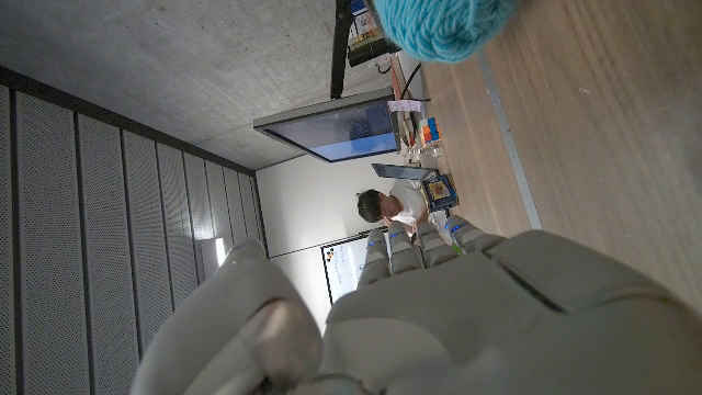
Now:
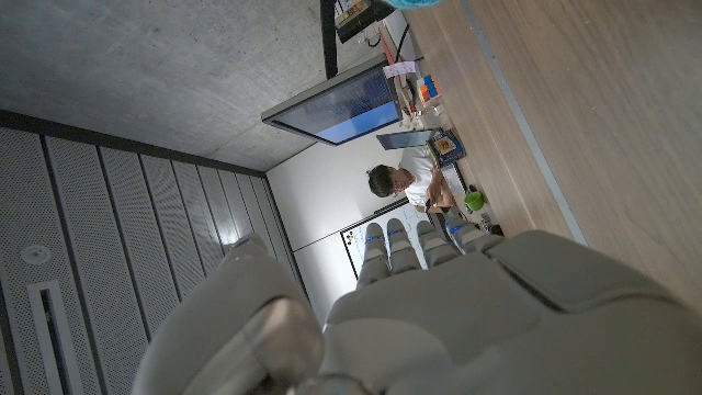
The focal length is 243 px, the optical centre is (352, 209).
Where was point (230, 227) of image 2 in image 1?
[207, 224]
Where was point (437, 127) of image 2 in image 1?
[433, 168]
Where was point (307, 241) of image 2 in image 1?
[287, 250]
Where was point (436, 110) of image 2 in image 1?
[434, 151]
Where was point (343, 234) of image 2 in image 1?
[324, 249]
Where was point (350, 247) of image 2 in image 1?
[329, 264]
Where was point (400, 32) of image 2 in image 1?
[412, 68]
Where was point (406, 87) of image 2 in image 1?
[408, 119]
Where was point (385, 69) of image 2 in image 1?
[390, 103]
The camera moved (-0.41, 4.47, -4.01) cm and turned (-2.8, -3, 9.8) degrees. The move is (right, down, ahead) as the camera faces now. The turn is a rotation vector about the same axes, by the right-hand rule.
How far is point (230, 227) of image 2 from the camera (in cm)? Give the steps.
Match in image 1: (207, 224)
Lens distortion: small
Without the rotation = (207, 224) rotated by (2.8, 3, -9.8) degrees = (228, 234)
Disparity in y = 234 - 227 = 7 px, too small to triangulate
Estimated depth ≈ 196.2 cm
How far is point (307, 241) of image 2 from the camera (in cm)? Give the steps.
Match in image 1: (287, 250)
Lens distortion: small
Without the rotation = (287, 250) rotated by (2.8, 3, -9.8) degrees = (308, 247)
Disparity in y = 247 - 241 = 6 px, too small to triangulate
Estimated depth ≈ 254.1 cm
